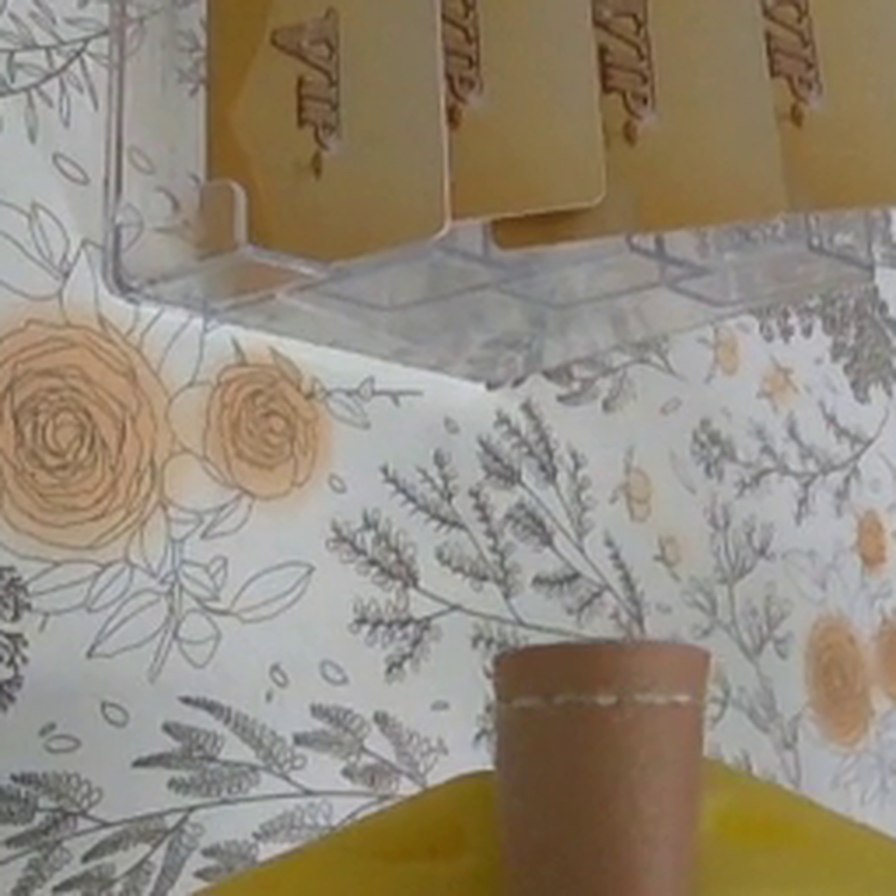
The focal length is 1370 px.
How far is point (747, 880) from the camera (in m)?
0.074
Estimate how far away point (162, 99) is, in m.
0.259
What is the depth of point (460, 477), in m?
0.301
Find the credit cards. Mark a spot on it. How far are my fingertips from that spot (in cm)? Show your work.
Where the fingertips would meet: pixel (594, 837), depth ≈ 9.4 cm
Credit cards: pixel (505, 22), depth ≈ 25.4 cm
Forward = object depth - fingertip depth = 25.4 - 9.4 = 16.0 cm
Right of the fingertips ≈ -1.4 cm
Down from the fingertips ≈ -9.3 cm
Straight-line distance = sqrt(forward^2 + right^2 + down^2) = sqrt(16.0^2 + (-1.4)^2 + (-9.3)^2) = 18.6 cm
